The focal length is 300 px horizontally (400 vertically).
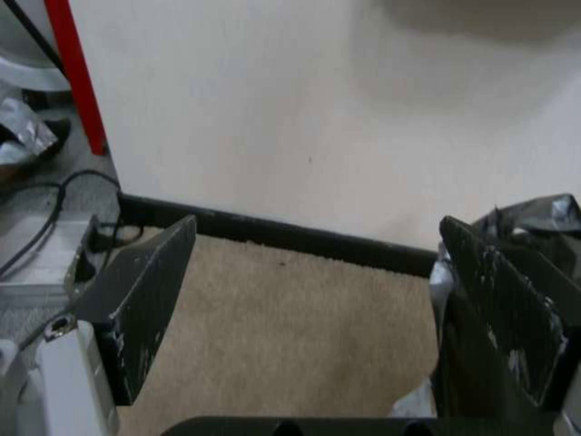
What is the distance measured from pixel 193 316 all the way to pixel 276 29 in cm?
36.6

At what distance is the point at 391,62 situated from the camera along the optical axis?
40.2 centimetres

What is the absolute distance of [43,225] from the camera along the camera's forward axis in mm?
537

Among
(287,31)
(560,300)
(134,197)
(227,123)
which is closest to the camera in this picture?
(560,300)

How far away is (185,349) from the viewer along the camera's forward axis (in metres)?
0.471

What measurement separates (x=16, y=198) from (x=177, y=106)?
38.7cm

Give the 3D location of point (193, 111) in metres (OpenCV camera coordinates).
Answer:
(-0.158, -0.131, 0.483)

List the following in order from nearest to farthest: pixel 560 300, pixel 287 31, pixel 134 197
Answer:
pixel 560 300, pixel 287 31, pixel 134 197

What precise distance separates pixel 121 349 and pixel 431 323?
555 millimetres

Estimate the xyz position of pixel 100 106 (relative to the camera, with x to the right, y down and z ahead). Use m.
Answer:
(-0.326, -0.144, 0.503)

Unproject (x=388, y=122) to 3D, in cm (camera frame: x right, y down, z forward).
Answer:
(14.8, -10.9, 44.8)

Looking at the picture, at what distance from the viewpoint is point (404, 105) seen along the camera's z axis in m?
0.431

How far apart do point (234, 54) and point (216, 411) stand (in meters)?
0.386

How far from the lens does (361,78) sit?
419 millimetres

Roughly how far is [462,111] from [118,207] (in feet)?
2.178

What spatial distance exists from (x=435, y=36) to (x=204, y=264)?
466mm

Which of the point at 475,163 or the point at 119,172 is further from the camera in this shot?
the point at 119,172

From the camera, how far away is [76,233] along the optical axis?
20.92 inches

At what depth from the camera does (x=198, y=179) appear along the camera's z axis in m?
0.554

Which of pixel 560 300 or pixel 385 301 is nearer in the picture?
pixel 560 300

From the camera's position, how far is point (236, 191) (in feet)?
1.819

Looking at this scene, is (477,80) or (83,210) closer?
(477,80)

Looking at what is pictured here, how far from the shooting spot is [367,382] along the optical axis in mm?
462
